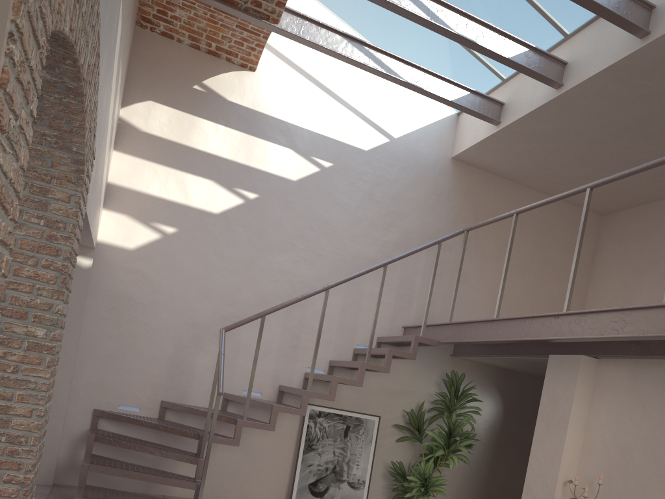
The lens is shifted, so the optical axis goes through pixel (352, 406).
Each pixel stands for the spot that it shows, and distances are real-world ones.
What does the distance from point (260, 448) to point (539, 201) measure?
3.61 metres

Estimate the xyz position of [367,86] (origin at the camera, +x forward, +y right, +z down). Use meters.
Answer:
(6.38, 0.17, -3.47)

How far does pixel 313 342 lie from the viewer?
21.0 feet

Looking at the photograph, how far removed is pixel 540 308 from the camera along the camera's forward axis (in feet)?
24.5

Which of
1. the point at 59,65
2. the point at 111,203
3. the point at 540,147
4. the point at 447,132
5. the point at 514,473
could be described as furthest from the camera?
the point at 514,473

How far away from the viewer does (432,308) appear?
272 inches

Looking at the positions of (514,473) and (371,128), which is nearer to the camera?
(371,128)

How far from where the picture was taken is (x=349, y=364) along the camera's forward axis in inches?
233

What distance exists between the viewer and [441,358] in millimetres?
7005

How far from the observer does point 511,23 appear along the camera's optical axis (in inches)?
207

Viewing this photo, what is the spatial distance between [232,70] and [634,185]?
4527 millimetres

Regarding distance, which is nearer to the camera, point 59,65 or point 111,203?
point 59,65

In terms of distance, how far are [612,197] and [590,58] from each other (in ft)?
8.36

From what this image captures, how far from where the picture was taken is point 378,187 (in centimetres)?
652

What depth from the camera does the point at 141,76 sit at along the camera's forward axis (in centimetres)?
555

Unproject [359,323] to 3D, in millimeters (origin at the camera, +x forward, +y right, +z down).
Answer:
(6583, 78, -927)

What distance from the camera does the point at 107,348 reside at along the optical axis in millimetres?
5650

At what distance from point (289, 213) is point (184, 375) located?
6.63 feet

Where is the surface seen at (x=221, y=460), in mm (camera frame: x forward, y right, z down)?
(6146, -1364, 558)

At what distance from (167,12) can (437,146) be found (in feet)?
10.0

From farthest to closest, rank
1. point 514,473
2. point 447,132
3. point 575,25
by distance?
point 514,473
point 447,132
point 575,25

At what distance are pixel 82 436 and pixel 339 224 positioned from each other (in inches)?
135

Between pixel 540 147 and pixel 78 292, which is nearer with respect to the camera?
pixel 78 292
